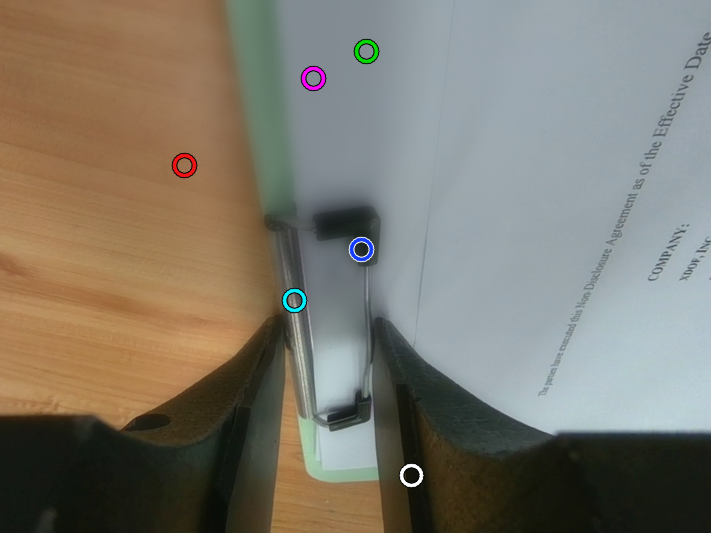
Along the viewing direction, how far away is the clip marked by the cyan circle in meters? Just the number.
0.135
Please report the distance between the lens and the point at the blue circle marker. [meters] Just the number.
0.125
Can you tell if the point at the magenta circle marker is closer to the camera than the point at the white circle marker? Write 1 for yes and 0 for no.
0
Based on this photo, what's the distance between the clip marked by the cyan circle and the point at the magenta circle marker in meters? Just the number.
0.061
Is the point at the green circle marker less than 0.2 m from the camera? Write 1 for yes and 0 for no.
1
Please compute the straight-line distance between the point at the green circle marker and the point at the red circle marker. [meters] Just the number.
0.050
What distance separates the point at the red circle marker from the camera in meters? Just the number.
0.113
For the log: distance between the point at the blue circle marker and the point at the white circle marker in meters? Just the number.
0.066
